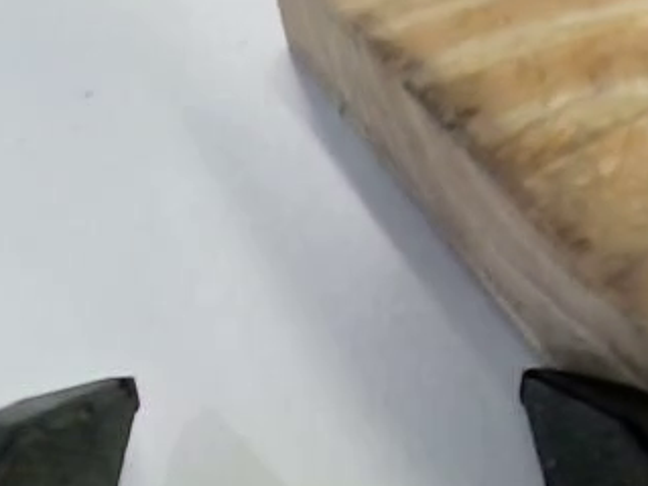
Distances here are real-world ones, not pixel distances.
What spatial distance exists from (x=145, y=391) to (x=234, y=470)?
0.086 feet

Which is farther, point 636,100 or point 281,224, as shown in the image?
point 281,224

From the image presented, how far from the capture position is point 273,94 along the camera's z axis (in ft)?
0.587

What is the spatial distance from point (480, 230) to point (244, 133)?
82 millimetres

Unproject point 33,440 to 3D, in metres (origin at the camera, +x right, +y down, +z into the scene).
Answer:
(-0.033, 0.022, 0.065)

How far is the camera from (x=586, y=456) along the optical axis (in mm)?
69

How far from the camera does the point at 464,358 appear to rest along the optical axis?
112 mm

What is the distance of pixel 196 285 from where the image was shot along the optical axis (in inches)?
5.25

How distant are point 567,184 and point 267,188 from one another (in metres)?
0.078

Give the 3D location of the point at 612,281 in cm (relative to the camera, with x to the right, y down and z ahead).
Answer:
(3.6, 0.5, 8.0)

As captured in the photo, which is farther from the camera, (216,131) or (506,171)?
(216,131)

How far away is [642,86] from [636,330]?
0.146 feet

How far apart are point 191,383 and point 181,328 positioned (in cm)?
1.4

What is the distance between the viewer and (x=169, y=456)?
104 millimetres

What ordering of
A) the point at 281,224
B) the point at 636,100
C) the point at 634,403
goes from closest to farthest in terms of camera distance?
the point at 634,403 < the point at 636,100 < the point at 281,224

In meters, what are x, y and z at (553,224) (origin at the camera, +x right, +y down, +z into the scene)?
(0.031, -0.002, 0.088)

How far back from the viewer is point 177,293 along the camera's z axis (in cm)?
13.2

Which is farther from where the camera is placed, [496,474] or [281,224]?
[281,224]

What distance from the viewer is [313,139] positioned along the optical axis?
16.4 centimetres

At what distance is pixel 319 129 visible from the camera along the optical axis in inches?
6.54

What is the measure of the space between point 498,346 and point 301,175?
0.066m

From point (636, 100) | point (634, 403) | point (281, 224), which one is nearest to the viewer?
point (634, 403)

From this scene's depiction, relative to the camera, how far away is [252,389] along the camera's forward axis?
0.369ft
